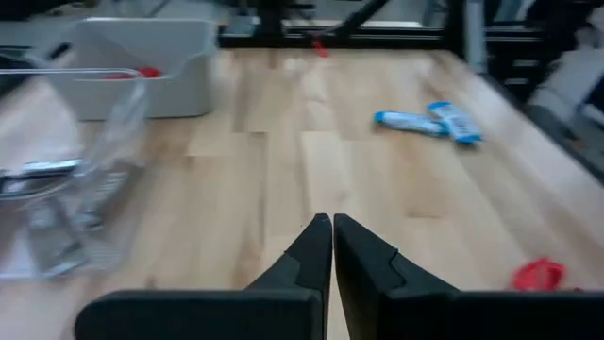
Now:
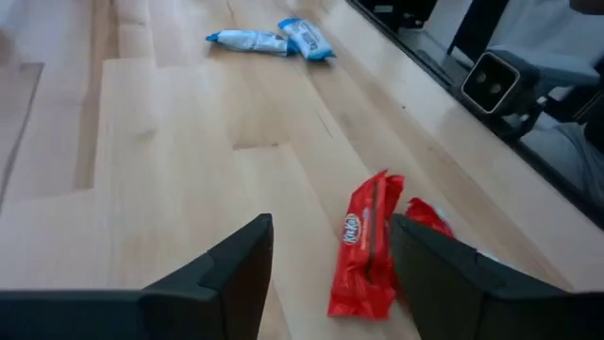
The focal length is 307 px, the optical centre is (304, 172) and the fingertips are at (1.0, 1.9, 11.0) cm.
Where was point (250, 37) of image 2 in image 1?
[409, 120]
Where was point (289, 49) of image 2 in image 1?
[440, 131]
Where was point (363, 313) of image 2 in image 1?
out of view
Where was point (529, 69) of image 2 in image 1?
out of view
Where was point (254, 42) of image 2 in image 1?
[412, 123]
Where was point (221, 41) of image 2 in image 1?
[386, 121]
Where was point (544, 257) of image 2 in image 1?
out of view
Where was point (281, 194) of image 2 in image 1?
[449, 262]
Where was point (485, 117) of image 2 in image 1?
out of view
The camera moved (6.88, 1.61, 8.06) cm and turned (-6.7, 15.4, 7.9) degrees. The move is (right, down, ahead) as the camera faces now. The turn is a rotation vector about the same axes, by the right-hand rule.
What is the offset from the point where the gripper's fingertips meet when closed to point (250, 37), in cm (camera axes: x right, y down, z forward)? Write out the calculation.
In image 1: (409, 120)
Lens distortion: small
Corrected for the turn = (409, 120) rotated by (6.7, -15.4, -7.9) degrees = (314, 77)
Disparity in x = 314 − 250 = 64 px
Pixels from centre = 314 − 304 = 10 px
Depth = (focal length × move right − pixels from centre × move ahead) / disparity = (307 × 6.88 − 10 × 8.06) / 64 = (2112.16 − 80.6) / 64 = 2031.56 / 64 = 31.7 cm
Right of the camera ≈ -5.6 cm
Down from the camera ≈ -14.1 cm
From the fingertips = (right, down, depth) − fingertips = (-5.6, -14.1, 31.7) − (1.0, 1.9, 11.0) = (-6.6, -16.0, 20.7) cm
Between the fingers? no
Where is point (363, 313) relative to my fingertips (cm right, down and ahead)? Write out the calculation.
In image 1: out of view, so can't triangulate
Depth by eye ≈ 14.4 cm
Right of the camera = (x − centre x) × depth / focal length = (363 − 304) × 14.4 / 307 = 2.8 cm
Down from the camera = (y − centre y) × depth / focal length = (313 − 172) × 14.4 / 307 = 6.6 cm
From the fingertips = (right, down, depth) − fingertips = (2.8, 6.6, 14.4) − (1.0, 1.9, 11.0) = (1.8, 4.7, 3.4) cm
Between the fingers? no
